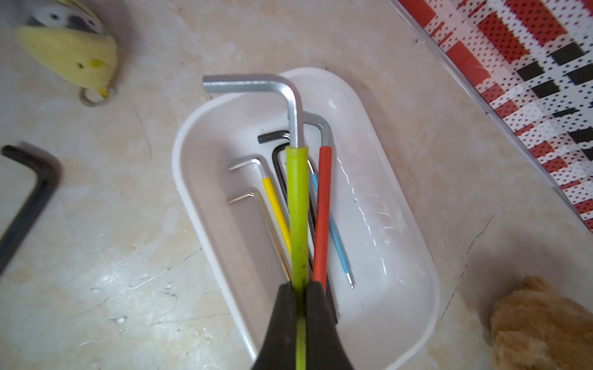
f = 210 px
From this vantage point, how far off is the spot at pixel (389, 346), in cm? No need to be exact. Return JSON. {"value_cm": 19}
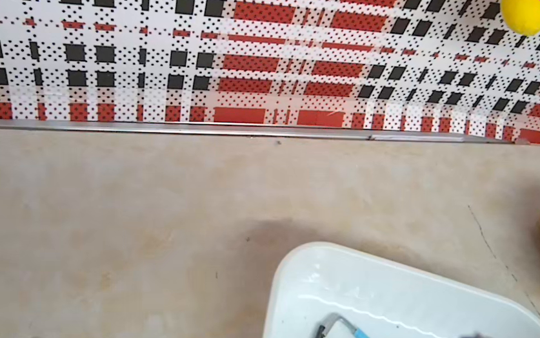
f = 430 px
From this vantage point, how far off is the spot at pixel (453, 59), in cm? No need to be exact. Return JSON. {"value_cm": 57}
